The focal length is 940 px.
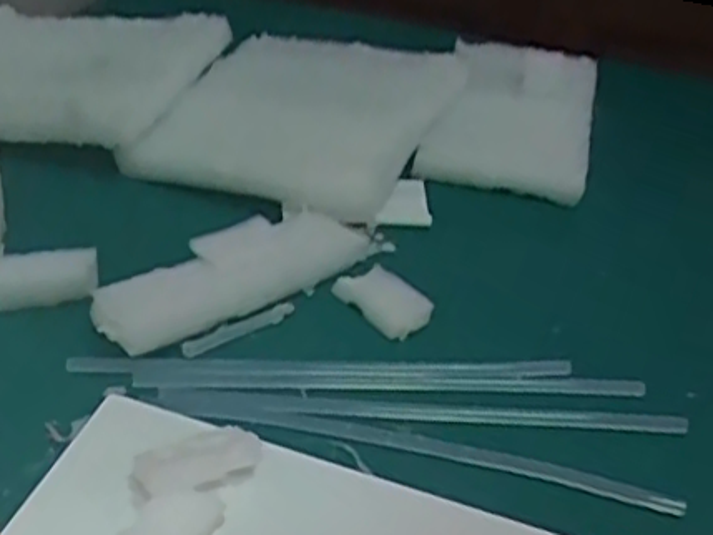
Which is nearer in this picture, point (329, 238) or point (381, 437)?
point (381, 437)

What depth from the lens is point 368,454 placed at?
0.469m

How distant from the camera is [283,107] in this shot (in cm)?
64.1

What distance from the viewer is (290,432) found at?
47.3cm

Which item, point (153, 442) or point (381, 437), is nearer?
point (153, 442)

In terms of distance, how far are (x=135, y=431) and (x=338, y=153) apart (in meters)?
0.266

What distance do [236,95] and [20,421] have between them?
287mm

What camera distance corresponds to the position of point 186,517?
1.326 ft

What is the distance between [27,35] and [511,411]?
506 mm

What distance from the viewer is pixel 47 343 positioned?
1.658ft

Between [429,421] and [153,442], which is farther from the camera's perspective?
[429,421]

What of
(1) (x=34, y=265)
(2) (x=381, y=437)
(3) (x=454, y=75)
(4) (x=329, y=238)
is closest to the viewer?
(2) (x=381, y=437)

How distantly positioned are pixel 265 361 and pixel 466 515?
141mm

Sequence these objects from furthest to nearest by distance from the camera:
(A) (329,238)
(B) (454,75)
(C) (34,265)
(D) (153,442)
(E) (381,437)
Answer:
(B) (454,75) > (A) (329,238) > (C) (34,265) > (E) (381,437) > (D) (153,442)

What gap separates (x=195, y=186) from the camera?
0.632 metres

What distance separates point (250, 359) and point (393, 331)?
3.35 inches

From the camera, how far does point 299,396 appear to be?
49.5 centimetres

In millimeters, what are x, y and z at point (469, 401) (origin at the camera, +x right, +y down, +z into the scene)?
(59, 70, 494)

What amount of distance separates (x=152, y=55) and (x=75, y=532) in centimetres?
46.3

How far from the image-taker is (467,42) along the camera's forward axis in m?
0.803

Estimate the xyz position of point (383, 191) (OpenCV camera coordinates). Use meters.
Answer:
(0.018, -0.051, 0.634)

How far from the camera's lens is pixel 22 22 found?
77.2cm

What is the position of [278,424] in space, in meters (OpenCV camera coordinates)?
(-0.040, 0.080, 0.477)
